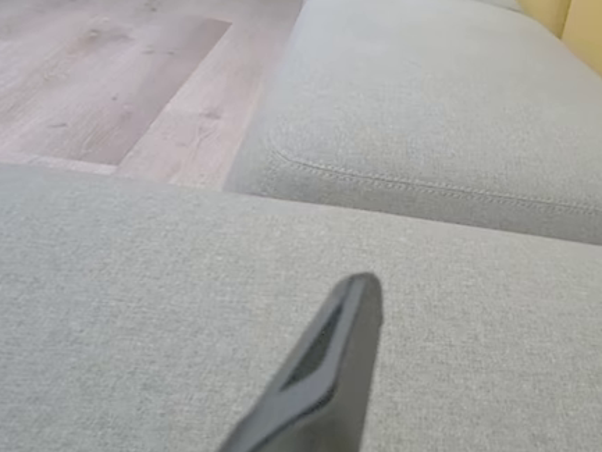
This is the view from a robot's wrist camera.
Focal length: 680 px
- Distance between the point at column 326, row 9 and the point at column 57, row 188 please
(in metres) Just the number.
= 0.82
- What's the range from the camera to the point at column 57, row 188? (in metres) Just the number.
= 0.49
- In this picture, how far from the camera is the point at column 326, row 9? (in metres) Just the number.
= 1.21
